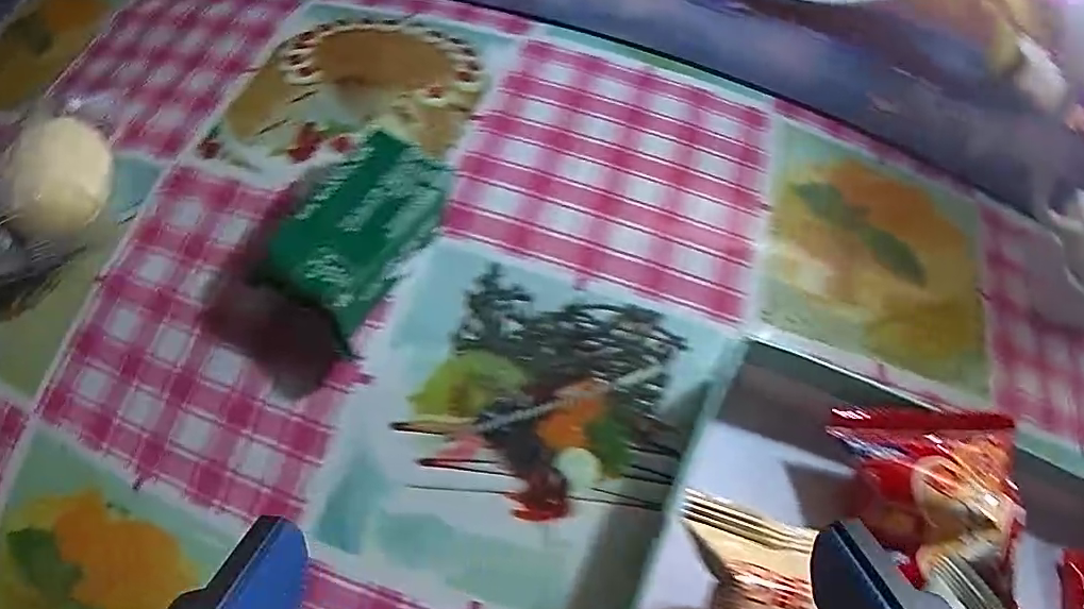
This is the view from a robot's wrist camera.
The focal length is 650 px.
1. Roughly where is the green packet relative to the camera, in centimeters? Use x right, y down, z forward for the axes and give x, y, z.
(-7.2, -2.8, 20.5)
